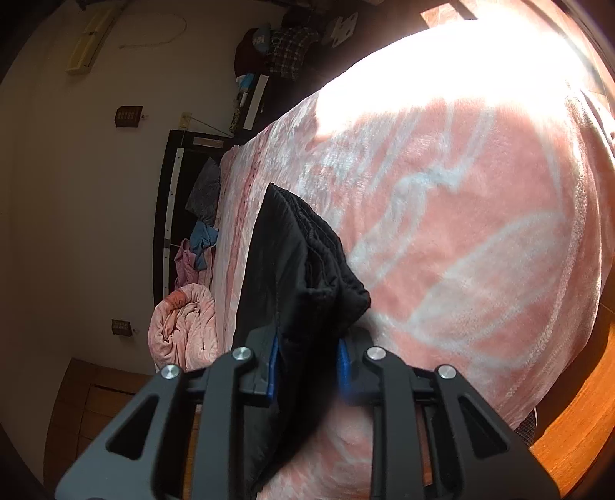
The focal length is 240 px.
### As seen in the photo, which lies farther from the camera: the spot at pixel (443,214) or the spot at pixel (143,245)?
The spot at pixel (143,245)

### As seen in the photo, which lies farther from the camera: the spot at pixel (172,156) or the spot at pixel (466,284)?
The spot at pixel (172,156)

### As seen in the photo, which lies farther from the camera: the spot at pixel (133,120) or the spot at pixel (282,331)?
The spot at pixel (133,120)

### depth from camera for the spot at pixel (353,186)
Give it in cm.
Roughly 13.9 cm

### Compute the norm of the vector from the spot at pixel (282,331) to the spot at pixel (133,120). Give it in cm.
Roughly 228.7 cm

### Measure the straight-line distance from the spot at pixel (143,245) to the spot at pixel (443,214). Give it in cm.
Roughly 233.3 cm

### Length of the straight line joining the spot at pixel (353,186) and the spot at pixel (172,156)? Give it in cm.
Roughly 202.9 cm

